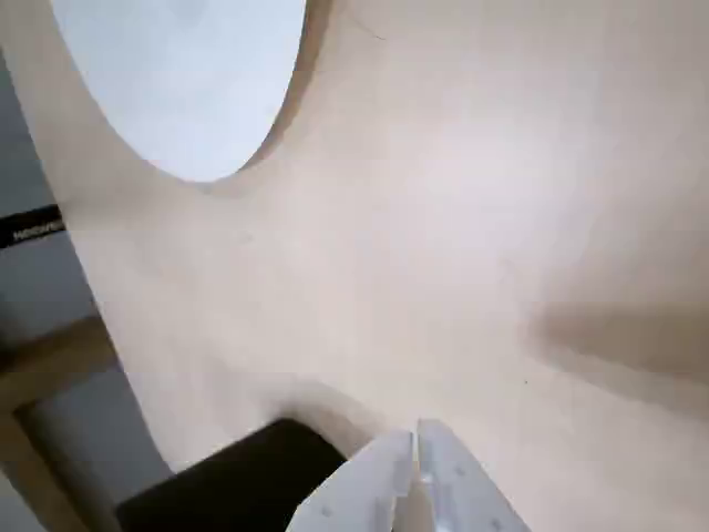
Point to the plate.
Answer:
(189, 90)

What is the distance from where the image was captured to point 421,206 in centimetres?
12.1

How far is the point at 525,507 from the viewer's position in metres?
0.146

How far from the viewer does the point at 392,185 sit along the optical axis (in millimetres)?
124
